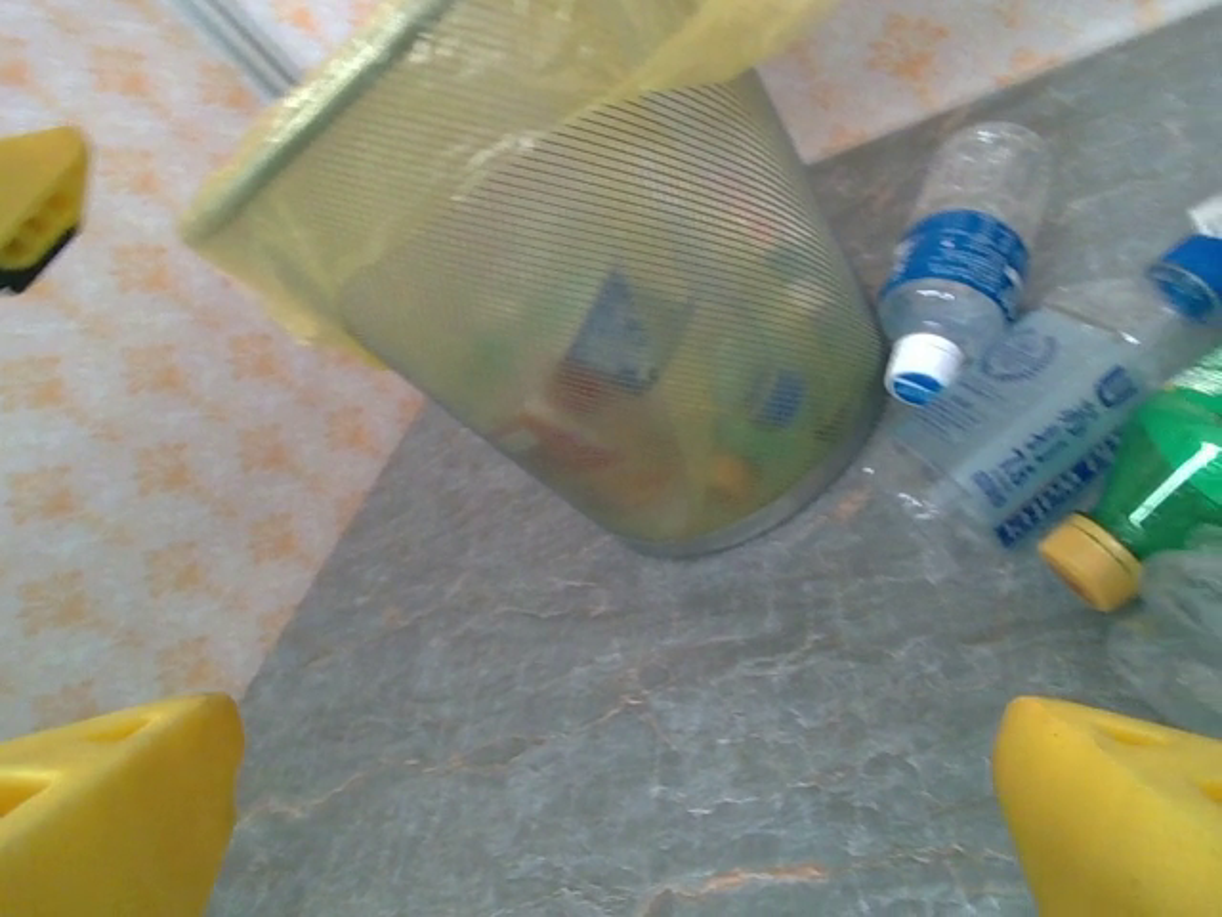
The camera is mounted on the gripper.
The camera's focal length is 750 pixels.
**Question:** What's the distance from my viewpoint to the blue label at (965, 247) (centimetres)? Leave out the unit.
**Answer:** 34.8

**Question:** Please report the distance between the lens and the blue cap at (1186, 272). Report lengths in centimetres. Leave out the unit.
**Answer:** 28.5

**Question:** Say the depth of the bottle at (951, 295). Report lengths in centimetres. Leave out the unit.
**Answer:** 34.3

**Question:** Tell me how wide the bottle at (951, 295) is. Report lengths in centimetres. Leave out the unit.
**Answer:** 5.9

